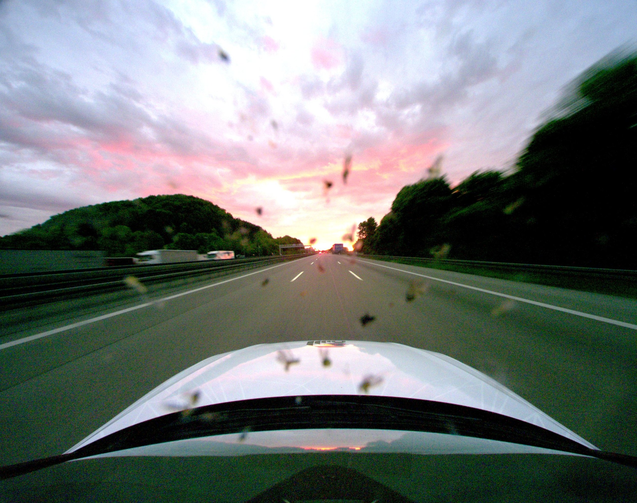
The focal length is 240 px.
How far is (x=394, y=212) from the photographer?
40.2 metres

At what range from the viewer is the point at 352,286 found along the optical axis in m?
10.6

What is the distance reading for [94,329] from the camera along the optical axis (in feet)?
17.3

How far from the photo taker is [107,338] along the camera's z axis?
4659mm

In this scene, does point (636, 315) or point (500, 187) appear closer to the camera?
point (636, 315)

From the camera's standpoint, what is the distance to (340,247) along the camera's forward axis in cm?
7188

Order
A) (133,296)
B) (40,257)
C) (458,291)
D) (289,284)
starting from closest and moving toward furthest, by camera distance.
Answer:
(458,291), (133,296), (289,284), (40,257)

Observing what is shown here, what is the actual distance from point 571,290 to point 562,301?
7.81 ft

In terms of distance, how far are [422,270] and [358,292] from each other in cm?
1049

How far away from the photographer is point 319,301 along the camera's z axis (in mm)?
7527

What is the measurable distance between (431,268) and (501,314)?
1428cm

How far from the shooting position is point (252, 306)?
7.13 meters

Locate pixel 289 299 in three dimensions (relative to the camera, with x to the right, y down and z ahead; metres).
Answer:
(-1.14, 1.67, 8.16)

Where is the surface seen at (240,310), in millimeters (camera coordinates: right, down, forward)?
(-2295, 1666, 6633)

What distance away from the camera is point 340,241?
7186cm

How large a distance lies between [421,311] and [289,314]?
133 inches

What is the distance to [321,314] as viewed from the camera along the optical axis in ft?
20.2

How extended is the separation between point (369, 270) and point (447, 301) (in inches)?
468

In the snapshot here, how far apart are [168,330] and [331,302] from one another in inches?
167

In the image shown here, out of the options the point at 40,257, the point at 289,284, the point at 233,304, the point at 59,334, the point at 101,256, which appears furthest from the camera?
the point at 101,256

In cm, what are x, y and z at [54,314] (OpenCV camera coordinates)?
(-744, 177, 661)

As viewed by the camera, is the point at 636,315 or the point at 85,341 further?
the point at 636,315

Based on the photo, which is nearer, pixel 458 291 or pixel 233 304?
pixel 233 304
